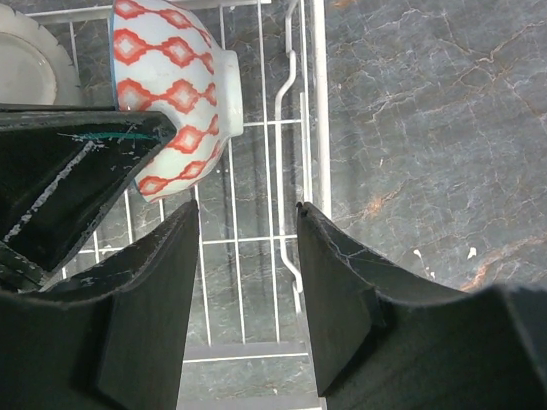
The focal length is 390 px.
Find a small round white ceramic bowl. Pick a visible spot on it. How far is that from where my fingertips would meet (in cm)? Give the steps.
Where the fingertips would meet: pixel (247, 215), depth ~ 14.9 cm
Small round white ceramic bowl: pixel (173, 70), depth ~ 17.6 cm
Forward = object depth - fingertip depth = 17.6 - 14.9 = 2.7 cm
Right of the fingertips ~ -3.3 cm
Down from the fingertips ~ -6.2 cm
Total distance = sqrt(forward**2 + right**2 + down**2) = sqrt(2.7**2 + (-3.3)**2 + (-6.2)**2) = 7.5 cm
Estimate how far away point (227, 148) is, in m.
0.326
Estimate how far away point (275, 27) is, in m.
0.313
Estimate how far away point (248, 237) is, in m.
0.335
